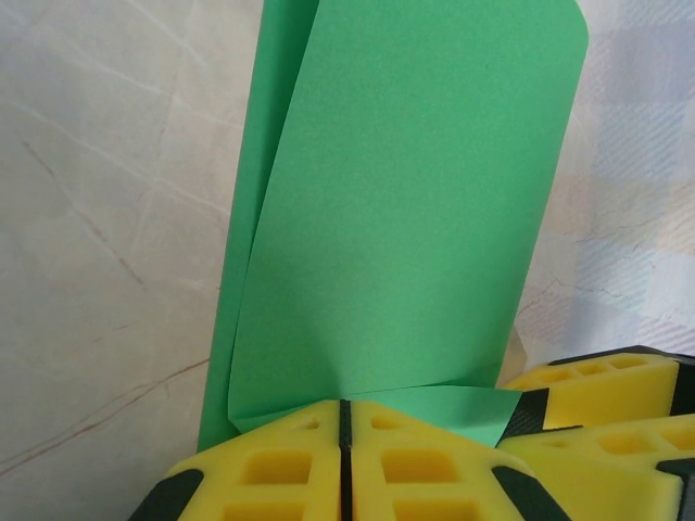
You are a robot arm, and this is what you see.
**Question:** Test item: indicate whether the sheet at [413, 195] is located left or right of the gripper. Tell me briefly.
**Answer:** Should be right.

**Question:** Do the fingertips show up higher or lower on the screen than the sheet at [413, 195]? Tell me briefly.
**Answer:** The fingertips are lower in the picture.

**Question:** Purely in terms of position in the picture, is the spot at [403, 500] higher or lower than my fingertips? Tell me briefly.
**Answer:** The spot at [403, 500] is lower in the picture.

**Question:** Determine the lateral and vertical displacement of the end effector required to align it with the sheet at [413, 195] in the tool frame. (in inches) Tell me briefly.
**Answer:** Shift 0.6 inches to the right and 1.7 inches up.

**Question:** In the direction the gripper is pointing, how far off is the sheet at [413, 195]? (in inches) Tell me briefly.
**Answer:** Around 0.9 inches to go.

